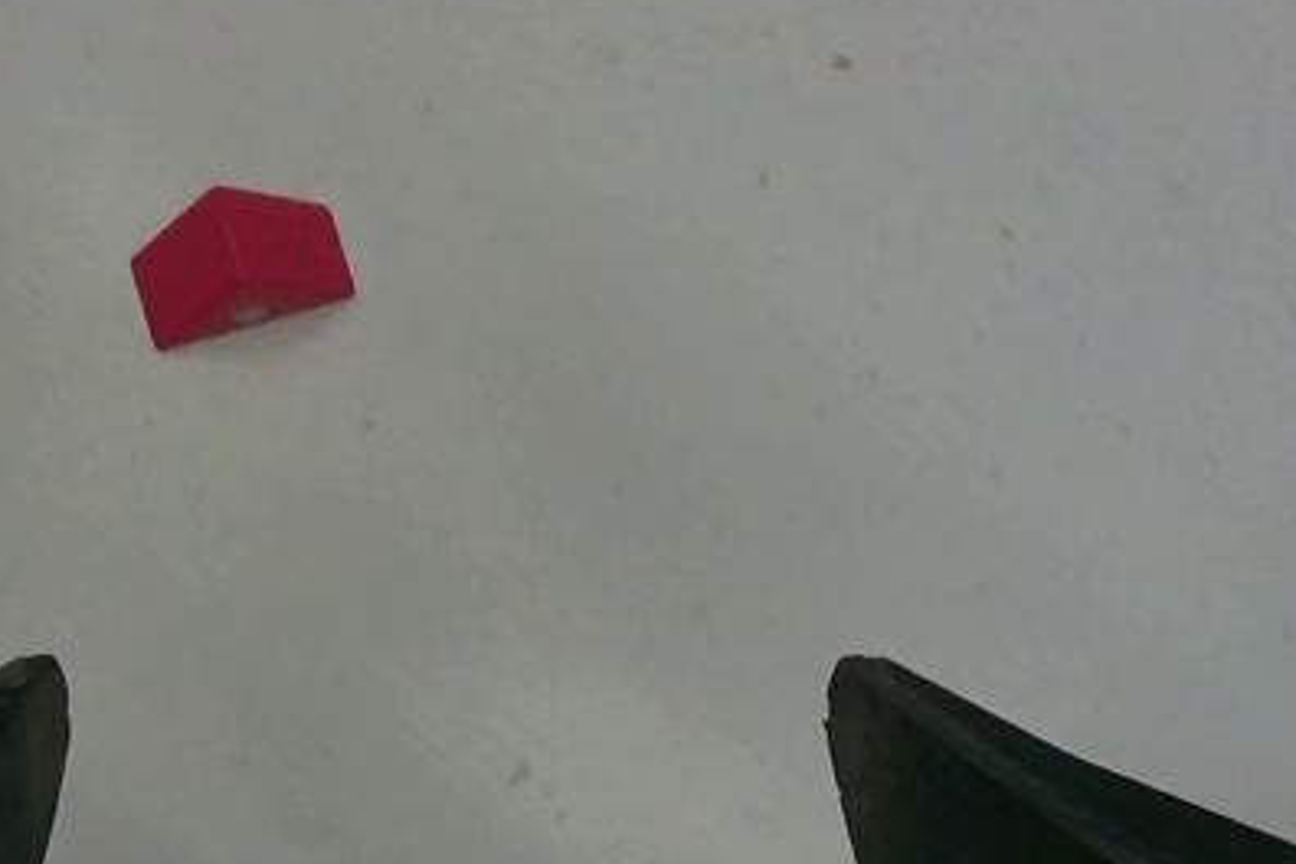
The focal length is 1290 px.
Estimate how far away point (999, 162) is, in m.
0.381
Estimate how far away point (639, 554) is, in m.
0.346
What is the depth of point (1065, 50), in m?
0.392
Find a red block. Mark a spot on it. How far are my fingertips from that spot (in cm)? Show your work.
Where the fingertips would meet: pixel (458, 653), depth ~ 14.9 cm
Red block: pixel (243, 256), depth ~ 33.2 cm
Forward = object depth - fingertip depth = 33.2 - 14.9 = 18.3 cm
Right of the fingertips ~ -5.7 cm
Down from the fingertips ~ -8.0 cm
Total distance = sqrt(forward**2 + right**2 + down**2) = sqrt(18.3**2 + (-5.7)**2 + (-8.0)**2) = 20.8 cm
